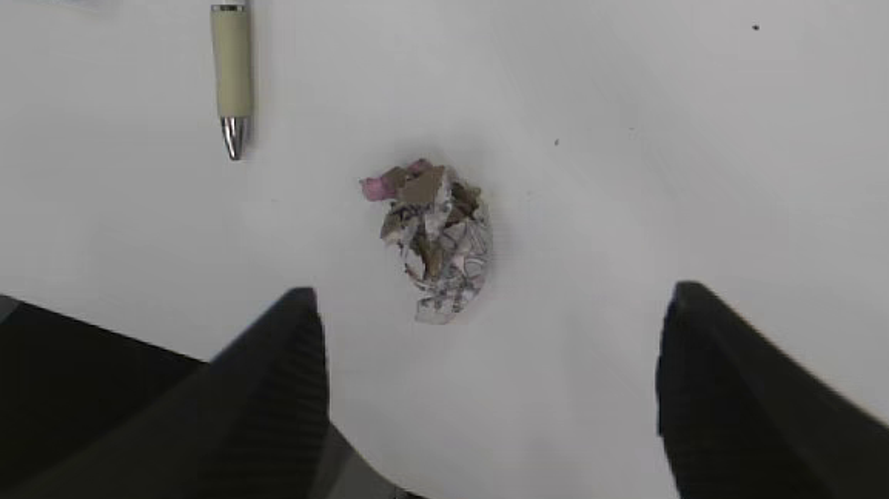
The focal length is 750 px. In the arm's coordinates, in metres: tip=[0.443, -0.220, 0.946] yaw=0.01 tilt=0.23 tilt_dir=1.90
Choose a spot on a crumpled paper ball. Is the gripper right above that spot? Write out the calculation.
Crumpled paper ball: at (436, 239)
Where the gripper would land: (513, 129)
Error right in the image ≈ -0.026 m
Error up in the image ≈ -0.037 m
Image right, in the arm's axes = (cos(yaw), sin(yaw)) = (cos(0.01), sin(0.01)) = (1.000, 0.010)
Image up, in the arm's axes = (-sin(yaw), cos(yaw)) = (-0.010, 1.000)
Move = error right · image right + error up · image up = -0.026 · (1.000, 0.010) + (-0.037) · (-0.010, 1.000) = (-0.026, -0.037) m
New position = tip + move = (0.443, -0.220) + (-0.026, -0.037) = (0.417, -0.257) m
Length of the move = √((-0.026)² + (-0.037)²) = 0.045 m
Lined up (within 0.02 m)? 0.045 ≥ 0.02, so no
